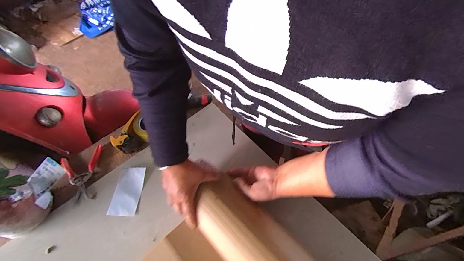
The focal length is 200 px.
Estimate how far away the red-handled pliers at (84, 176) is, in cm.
58.5
